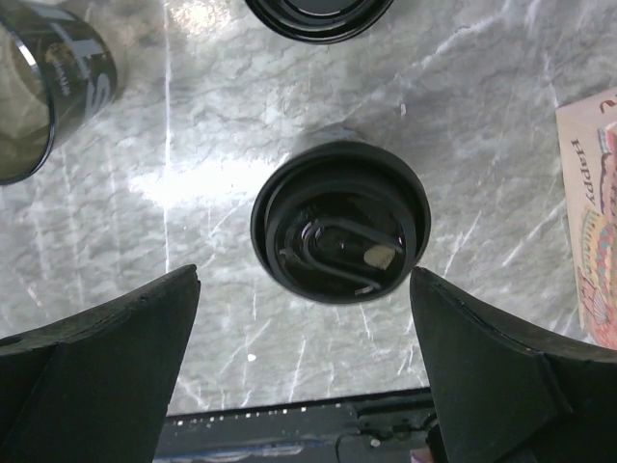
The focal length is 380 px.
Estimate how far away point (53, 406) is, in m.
0.07
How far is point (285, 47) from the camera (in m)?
0.23
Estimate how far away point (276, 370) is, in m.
0.38
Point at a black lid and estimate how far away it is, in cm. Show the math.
Pixel: (341, 217)
Edge pixels: (290, 290), (392, 155)
Size in pixels = √((392 - 290)² + (290 - 155)²) = 169 px
True size ≈ 8.2 cm
Distance = focal length · true size / size in pixels = 380 · 8.2 / 169 = 18.4 cm
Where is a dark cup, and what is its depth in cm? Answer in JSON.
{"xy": [59, 79], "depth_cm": 16.9}
